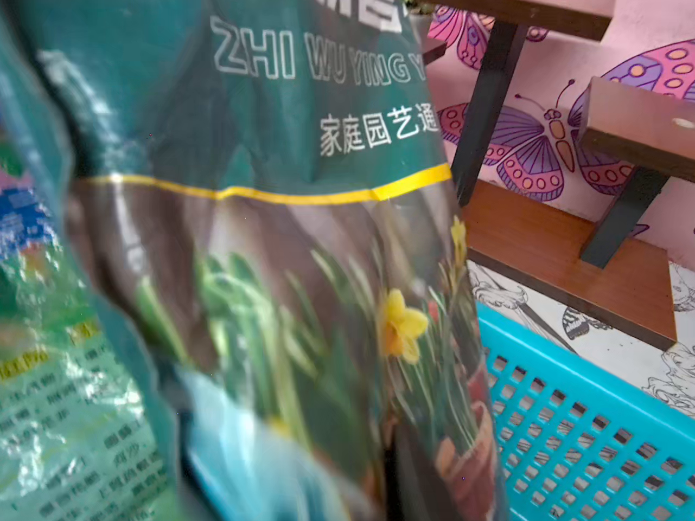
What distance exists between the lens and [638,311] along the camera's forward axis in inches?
14.31

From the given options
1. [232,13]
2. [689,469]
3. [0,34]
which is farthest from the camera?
[689,469]

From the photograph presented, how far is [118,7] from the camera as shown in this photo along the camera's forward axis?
5.9 cm

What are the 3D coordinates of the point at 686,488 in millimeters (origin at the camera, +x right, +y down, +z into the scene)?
(164, 102, 186)

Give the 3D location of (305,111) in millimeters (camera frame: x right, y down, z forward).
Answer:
(-10, -35, 89)

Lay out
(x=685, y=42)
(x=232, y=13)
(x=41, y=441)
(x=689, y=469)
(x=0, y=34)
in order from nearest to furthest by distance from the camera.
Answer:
(x=0, y=34)
(x=232, y=13)
(x=41, y=441)
(x=689, y=469)
(x=685, y=42)

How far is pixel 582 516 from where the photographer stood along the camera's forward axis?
8.68 inches

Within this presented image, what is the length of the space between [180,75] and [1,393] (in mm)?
128

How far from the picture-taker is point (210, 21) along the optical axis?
0.231ft

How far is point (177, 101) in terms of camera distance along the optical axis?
2.53 inches

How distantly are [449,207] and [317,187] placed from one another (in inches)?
2.31

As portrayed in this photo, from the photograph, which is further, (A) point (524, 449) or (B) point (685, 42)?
(B) point (685, 42)

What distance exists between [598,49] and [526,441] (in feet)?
1.42

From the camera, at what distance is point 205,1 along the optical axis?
0.229ft

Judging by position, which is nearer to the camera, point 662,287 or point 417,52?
point 417,52

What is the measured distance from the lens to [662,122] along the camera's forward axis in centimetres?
30.6

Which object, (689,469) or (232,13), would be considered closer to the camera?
(232,13)

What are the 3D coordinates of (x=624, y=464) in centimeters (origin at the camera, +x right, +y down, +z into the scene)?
(14.6, 10.0, 20.2)

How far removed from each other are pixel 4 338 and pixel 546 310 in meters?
0.40

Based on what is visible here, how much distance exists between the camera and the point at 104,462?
0.442ft

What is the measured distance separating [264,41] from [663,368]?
16.43 inches

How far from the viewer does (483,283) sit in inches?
15.22
